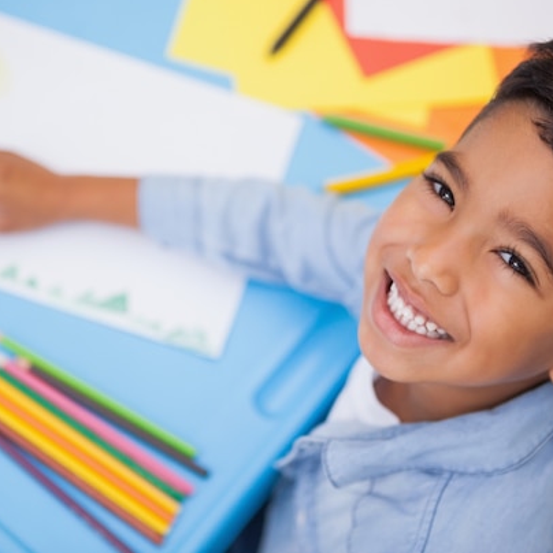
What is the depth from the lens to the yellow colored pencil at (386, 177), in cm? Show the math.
Edge pixels: (324, 189), (433, 159)
Actual size across the line of sight ~ 9.5 cm
Size in pixels = sqrt((433 - 324)**2 + (189 - 159)**2) = 113 px
Focal length ~ 750 px
Distance from the camera = focal length * actual size / size in pixels = 750 * 9.5 / 113 = 63.1 cm
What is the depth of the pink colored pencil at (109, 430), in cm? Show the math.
Edge pixels: (6, 362), (192, 492)
Actual size across the line of sight ~ 15.9 cm
Size in pixels = sqrt((192 - 6)**2 + (492 - 362)**2) = 227 px
Distance from the camera = focal length * actual size / size in pixels = 750 * 15.9 / 227 = 52.5 cm
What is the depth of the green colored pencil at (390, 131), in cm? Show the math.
Edge pixels: (322, 117), (444, 146)
Actual size across the line of sight ~ 10.9 cm
Size in pixels = sqrt((444 - 322)**2 + (146 - 117)**2) = 125 px
Distance from the camera = focal length * actual size / size in pixels = 750 * 10.9 / 125 = 65.4 cm
